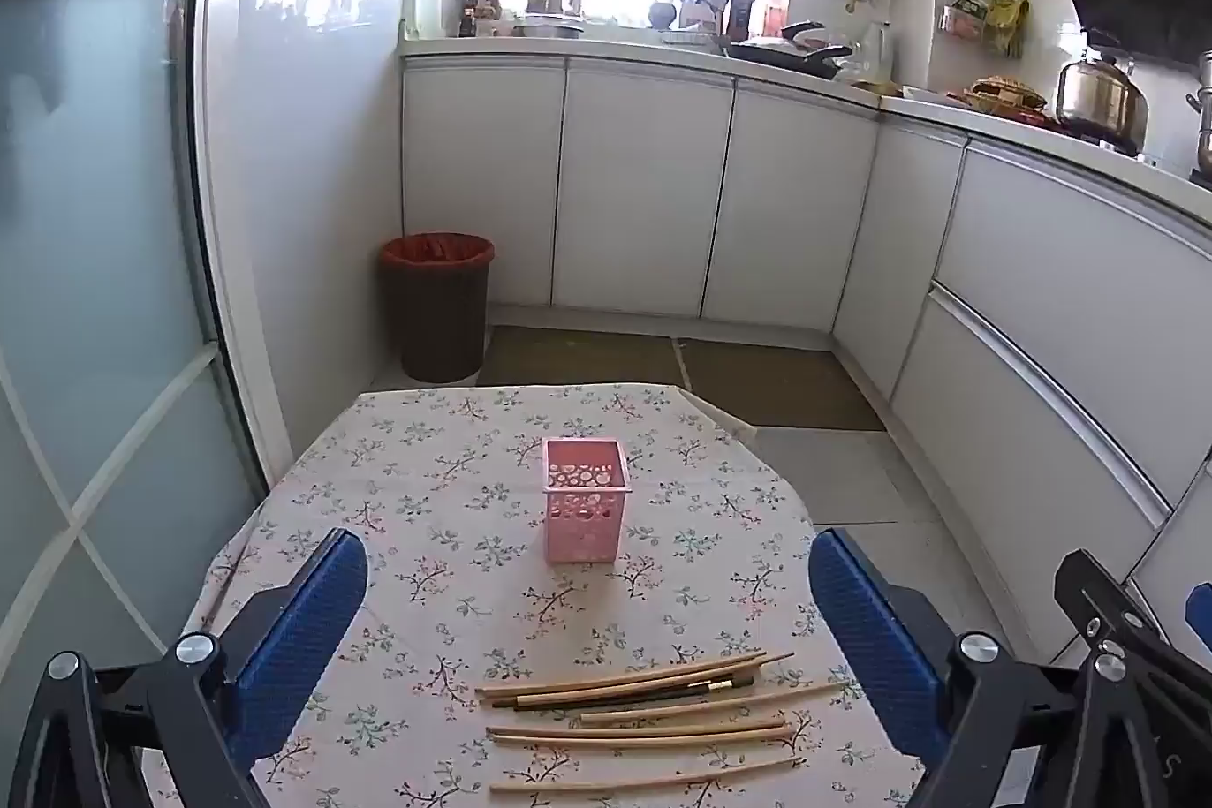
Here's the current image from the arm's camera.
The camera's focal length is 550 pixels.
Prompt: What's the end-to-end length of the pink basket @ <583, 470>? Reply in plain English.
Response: At its longest, the pink basket @ <583, 470> measures roughly 12.2 cm.

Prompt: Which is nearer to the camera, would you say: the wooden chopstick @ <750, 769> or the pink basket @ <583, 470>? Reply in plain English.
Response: Comparing how far the wooden chopstick @ <750, 769> and the pink basket @ <583, 470> are from the camera, the nearer is the wooden chopstick.

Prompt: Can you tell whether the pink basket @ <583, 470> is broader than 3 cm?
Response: yes

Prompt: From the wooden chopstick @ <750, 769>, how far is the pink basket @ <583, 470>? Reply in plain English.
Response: A string stretched from the wooden chopstick @ <750, 769> to the pink basket @ <583, 470> would measure 32.4 cm.

